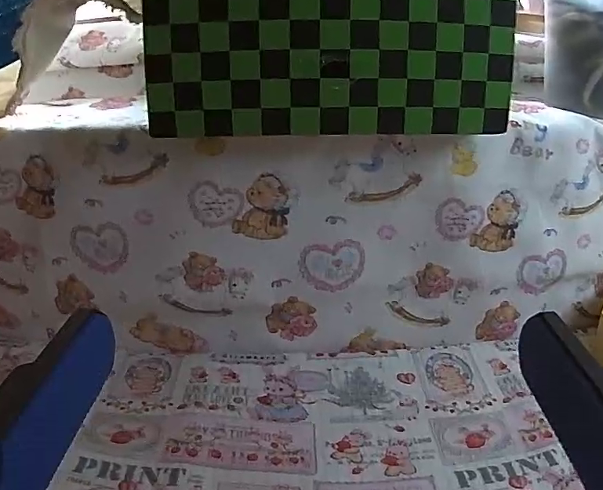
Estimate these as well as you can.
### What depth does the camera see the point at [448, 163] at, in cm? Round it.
24 cm

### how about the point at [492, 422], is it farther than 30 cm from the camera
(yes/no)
No

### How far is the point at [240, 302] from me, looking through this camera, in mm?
275 mm

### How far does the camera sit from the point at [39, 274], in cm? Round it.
27 cm

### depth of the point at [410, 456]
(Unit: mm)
214 mm

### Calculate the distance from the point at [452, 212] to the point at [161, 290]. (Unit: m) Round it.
0.17 m

